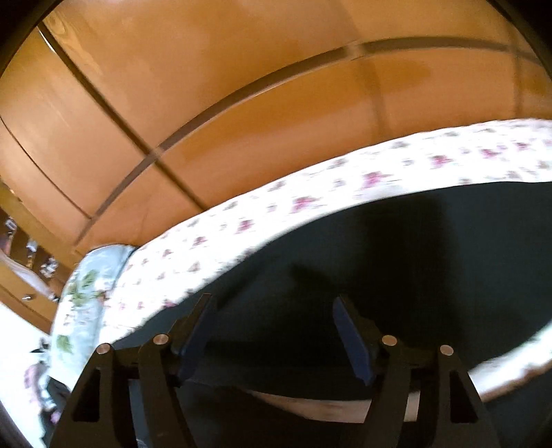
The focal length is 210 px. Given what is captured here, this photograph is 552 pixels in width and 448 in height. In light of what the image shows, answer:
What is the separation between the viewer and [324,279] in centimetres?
17.9

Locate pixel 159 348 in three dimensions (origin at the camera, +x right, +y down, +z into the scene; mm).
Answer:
(-44, 42, 65)

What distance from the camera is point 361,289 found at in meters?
0.159

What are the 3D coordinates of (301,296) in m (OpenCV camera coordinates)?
(0.023, 0.050, 0.177)

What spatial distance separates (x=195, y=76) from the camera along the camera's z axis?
0.230 m

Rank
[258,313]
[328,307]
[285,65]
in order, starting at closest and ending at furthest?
[328,307]
[258,313]
[285,65]

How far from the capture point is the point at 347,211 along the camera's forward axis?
0.719 ft

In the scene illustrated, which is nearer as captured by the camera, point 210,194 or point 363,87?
point 363,87

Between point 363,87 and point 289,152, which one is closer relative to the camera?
point 363,87

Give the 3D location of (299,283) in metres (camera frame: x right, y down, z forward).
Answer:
(0.023, 0.040, 0.188)

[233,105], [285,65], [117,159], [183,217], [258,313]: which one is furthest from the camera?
[183,217]

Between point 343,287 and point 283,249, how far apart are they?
8.1cm

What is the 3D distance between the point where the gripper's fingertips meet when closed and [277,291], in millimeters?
64

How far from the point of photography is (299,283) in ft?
0.615

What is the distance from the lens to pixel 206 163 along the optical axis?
362 mm

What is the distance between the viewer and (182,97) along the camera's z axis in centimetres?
25.7

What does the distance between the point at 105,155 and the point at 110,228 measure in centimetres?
28.1

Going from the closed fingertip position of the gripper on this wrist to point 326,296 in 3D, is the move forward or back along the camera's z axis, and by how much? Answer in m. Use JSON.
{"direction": "forward", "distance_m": 0.039}

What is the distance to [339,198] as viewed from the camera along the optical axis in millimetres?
255

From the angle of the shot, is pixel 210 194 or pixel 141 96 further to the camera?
pixel 210 194

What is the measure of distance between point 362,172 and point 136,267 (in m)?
0.519

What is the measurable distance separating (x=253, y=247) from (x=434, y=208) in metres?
0.223

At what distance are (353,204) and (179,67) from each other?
319 millimetres

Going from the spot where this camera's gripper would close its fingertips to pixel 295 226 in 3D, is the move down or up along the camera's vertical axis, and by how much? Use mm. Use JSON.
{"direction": "up", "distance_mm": 51}

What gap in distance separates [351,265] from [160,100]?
0.364 meters

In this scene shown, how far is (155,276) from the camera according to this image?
37.0 centimetres

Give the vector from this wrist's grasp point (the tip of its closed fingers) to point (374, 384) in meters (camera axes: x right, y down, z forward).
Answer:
(0.036, 0.017, -0.071)
